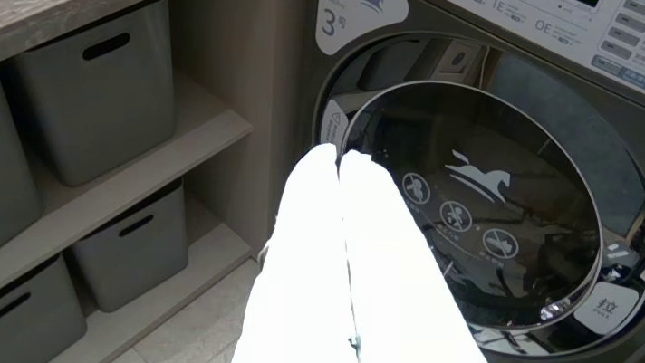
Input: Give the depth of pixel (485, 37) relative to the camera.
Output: The camera is 70.3 cm from pixel (485, 37).
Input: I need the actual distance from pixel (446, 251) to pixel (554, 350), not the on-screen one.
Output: It comes to 21.8 cm.
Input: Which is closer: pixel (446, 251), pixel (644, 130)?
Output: Pixel (644, 130) is nearer the lens.
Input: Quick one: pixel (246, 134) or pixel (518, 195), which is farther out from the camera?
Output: Pixel (246, 134) is further away.
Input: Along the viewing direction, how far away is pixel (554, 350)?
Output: About 91.3 cm from the camera.
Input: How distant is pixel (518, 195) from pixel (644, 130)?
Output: Estimated: 20.2 cm.
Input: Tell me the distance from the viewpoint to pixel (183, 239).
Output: The depth is 131.2 cm.
